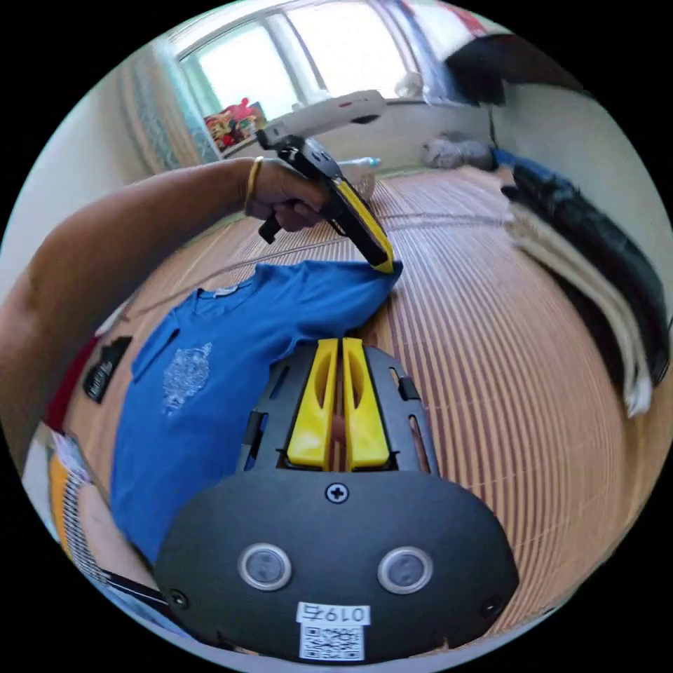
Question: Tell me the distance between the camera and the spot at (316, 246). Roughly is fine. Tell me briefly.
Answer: 576 millimetres, roughly.

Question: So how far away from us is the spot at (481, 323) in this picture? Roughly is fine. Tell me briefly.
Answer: Approximately 269 millimetres.

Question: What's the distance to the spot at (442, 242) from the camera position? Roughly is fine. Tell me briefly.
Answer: Depth: 421 millimetres.

